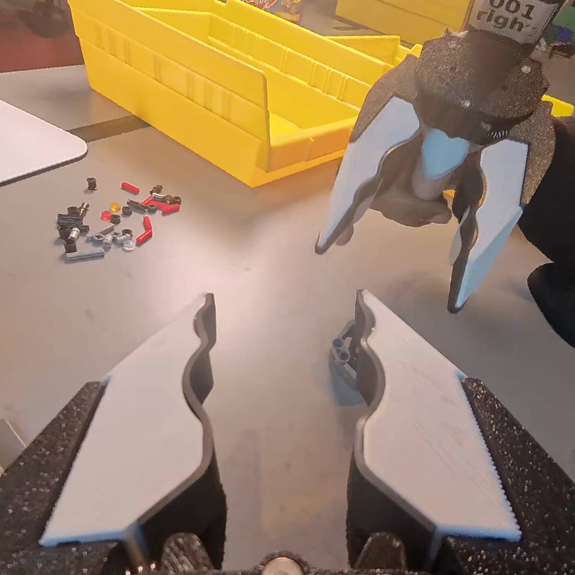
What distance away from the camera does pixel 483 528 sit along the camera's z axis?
2.28 inches

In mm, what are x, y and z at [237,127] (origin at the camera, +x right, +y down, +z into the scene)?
(-44, -141, 376)

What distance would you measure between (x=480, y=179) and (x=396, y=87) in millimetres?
73

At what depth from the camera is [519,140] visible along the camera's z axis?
22.4 centimetres

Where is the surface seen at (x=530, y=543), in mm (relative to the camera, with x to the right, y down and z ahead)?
(38, 40, 55)

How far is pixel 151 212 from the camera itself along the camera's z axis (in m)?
0.335

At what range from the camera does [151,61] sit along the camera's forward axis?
1.343ft

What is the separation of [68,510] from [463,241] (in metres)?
0.210

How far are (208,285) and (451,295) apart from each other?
0.164 metres

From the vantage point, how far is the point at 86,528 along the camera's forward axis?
0.058 meters

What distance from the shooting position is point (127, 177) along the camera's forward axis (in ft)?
1.218

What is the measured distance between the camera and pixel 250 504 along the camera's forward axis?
171 mm

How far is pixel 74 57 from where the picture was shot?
182.4cm

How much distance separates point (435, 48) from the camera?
245 mm

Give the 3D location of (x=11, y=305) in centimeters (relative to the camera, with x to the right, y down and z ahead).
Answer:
(-16.2, 1.3, 23.2)
